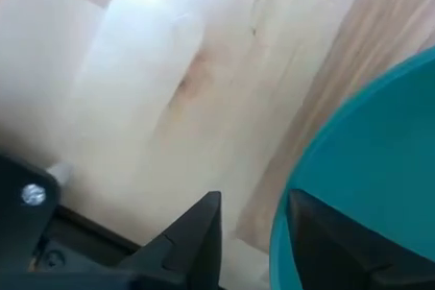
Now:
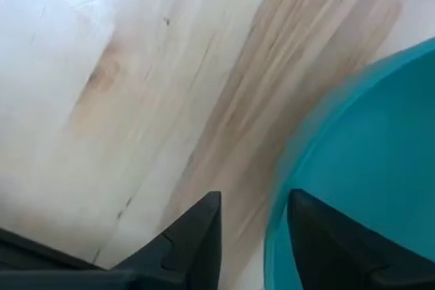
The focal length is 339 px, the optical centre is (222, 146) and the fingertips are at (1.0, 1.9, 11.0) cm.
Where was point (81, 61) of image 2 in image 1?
[172, 69]
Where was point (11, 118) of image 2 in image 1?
[110, 121]
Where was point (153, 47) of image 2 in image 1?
[239, 56]
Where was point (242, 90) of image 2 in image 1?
[325, 97]
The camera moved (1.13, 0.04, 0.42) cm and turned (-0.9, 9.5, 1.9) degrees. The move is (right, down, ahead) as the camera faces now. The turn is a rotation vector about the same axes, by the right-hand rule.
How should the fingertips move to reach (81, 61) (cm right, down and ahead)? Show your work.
In image 1: (172, 69)
Lens distortion: small
Without the rotation = (172, 69) rotated by (0.9, -9.5, -1.9) degrees = (109, 63)
Shift in x = 109 - 81 = 28 px
Pixels from centre = 109 - 222 = -113 px
Depth = (focal length * move right - pixels from centre * move ahead) / shift = (339 * 1.13 - (-113) * 0.42) / 28 = (383.07 - (-47.46)) / 28 = 430.53 / 28 = 15.4 cm
Right of the camera = (x - centre x) * depth / focal length = (81 - 222) * 15.4 / 339 = -6.4 cm
Down from the camera = (y - centre y) * depth / focal length = (61 - 146) * 15.4 / 339 = -3.9 cm
Offset = (right, down, depth) - fingertips = (-6.4, -3.9, 15.4) - (1.0, 1.9, 11.0) = (-7.4, -5.8, 4.4) cm
Is that point where the fingertips would close? no
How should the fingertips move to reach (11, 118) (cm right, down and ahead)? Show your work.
In image 1: (110, 121)
Lens distortion: small
Without the rotation = (110, 121) rotated by (0.9, -9.5, -1.9) degrees = (42, 119)
Shift in x = 42 - 11 = 31 px
Pixels from centre = 42 - 222 = -180 px
Depth = (focal length * move right - pixels from centre * move ahead) / shift = (339 * 1.13 - (-180) * 0.42) / 31 = (383.07 - (-75.6)) / 31 = 458.67 / 31 = 14.8 cm
Right of the camera = (x - centre x) * depth / focal length = (11 - 222) * 14.8 / 339 = -9.2 cm
Down from the camera = (y - centre y) * depth / focal length = (118 - 146) * 14.8 / 339 = -1.2 cm
Offset = (right, down, depth) - fingertips = (-9.2, -1.2, 14.8) - (1.0, 1.9, 11.0) = (-10.2, -3.1, 3.8) cm
Is that point where the fingertips would close? no
